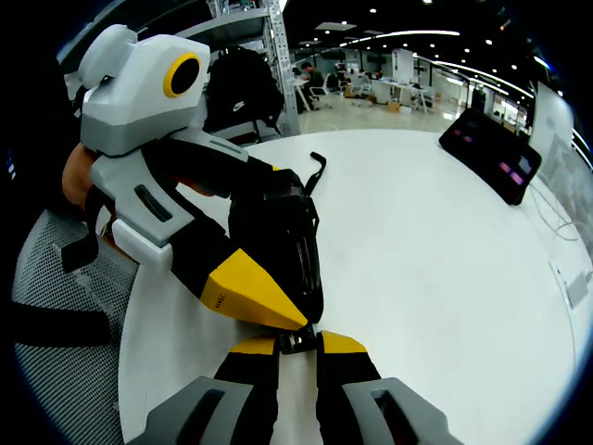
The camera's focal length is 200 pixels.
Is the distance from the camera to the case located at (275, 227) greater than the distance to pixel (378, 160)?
no

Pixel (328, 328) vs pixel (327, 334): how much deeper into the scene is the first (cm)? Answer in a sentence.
Pixel (328, 328) is farther by 3.6 centimeters.

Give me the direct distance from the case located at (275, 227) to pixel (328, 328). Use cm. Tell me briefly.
Around 9.0 centimeters.

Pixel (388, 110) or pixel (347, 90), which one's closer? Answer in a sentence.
Pixel (388, 110) is closer.

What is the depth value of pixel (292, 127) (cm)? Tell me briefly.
About 87.2 centimeters.

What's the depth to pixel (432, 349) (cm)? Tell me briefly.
Maybe 10.3 centimeters.

